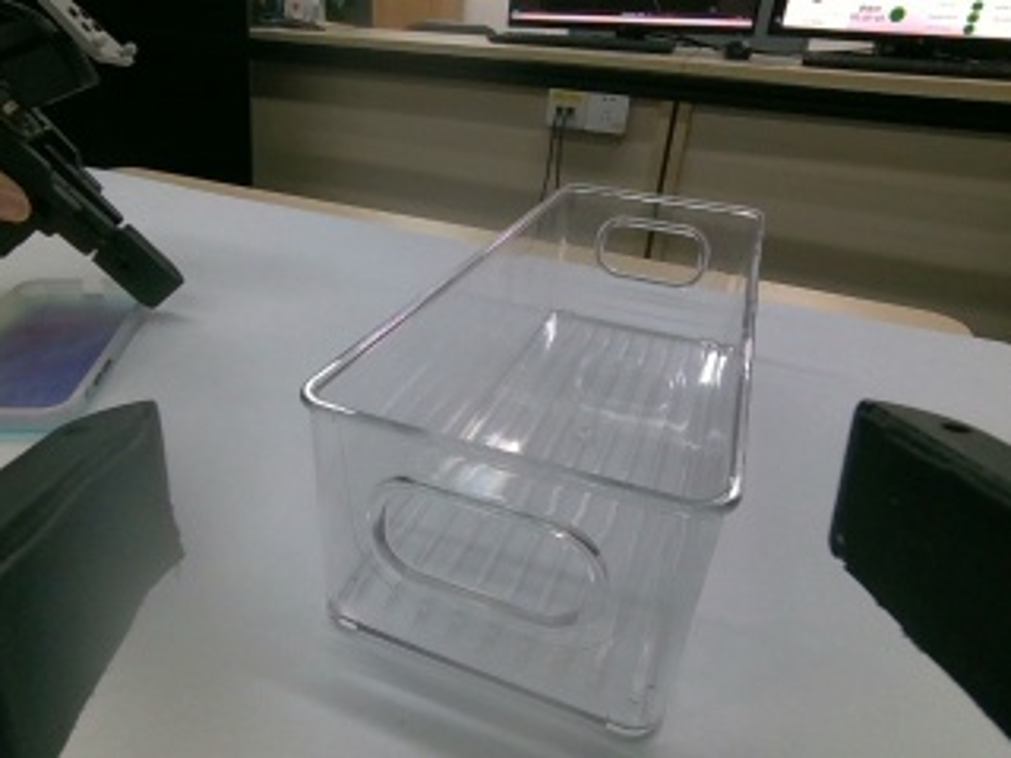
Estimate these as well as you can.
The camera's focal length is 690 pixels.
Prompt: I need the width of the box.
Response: 100mm

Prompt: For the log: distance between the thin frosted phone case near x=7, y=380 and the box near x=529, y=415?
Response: 229mm

